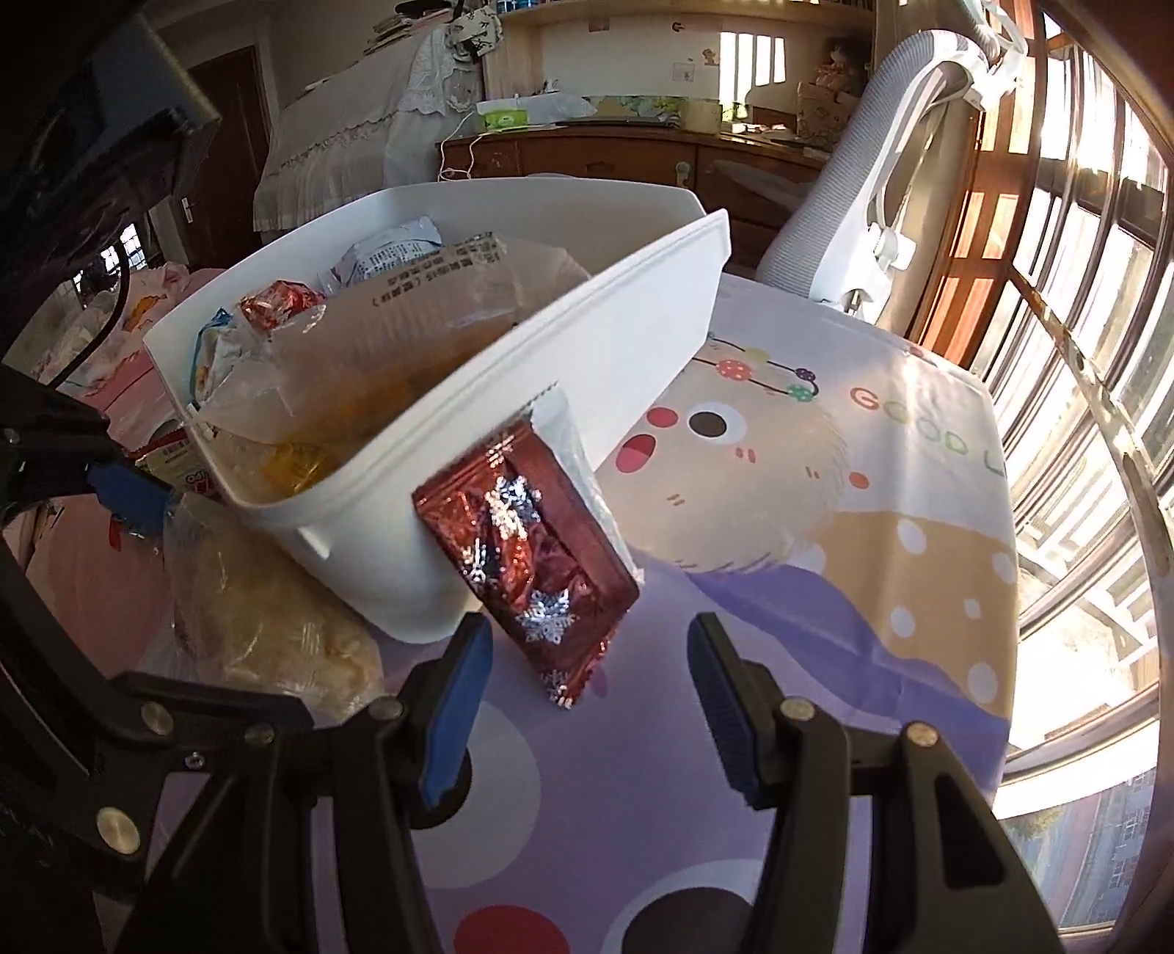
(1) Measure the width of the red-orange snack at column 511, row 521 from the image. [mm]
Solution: 36 mm
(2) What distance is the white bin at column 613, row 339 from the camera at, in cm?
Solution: 13.6 cm
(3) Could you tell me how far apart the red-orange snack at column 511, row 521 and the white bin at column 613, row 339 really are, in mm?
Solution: 68 mm
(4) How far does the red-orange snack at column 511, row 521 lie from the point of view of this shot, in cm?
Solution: 10.8 cm
